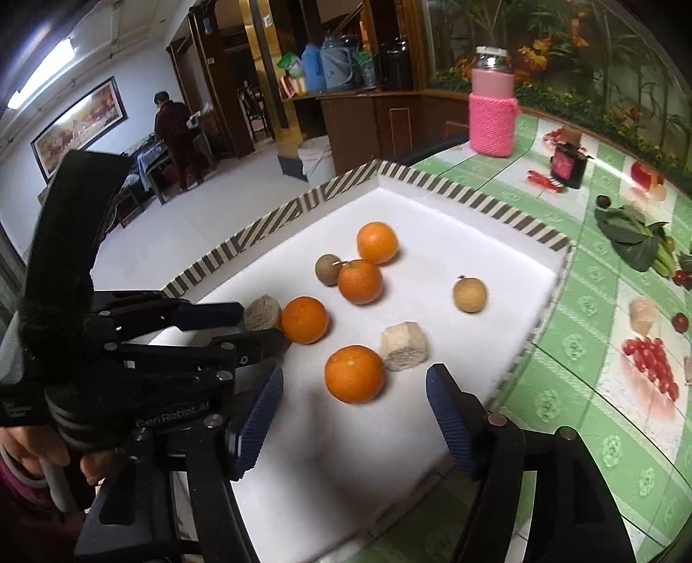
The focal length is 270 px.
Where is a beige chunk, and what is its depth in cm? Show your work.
Position in the image: (405, 344)
Edges: (380, 352), (426, 340)
Size in pixels = √((426 - 380)² + (352 - 340)²) = 48 px
Real size ≈ 2.7 cm
Depth = focal length × real size / size in pixels = 270 × 2.7 / 48 = 15.2 cm
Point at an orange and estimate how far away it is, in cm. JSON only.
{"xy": [354, 374], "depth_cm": 13.1}
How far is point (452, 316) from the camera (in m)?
0.172
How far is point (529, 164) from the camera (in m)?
0.322
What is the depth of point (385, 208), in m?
0.266
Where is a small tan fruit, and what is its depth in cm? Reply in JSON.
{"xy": [469, 292], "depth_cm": 15.9}
